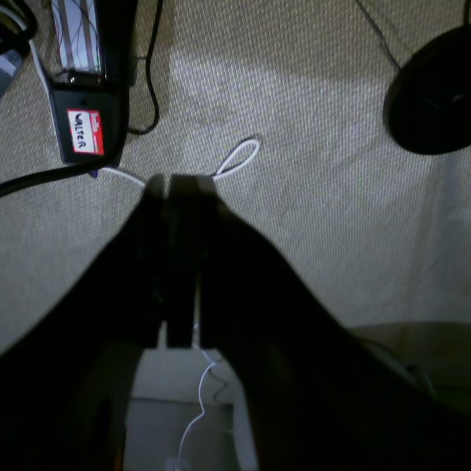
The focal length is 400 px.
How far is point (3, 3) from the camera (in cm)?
44.0
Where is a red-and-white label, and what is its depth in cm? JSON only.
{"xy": [86, 132], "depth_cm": 51.9}
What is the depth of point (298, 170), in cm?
60.4
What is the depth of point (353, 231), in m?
0.69
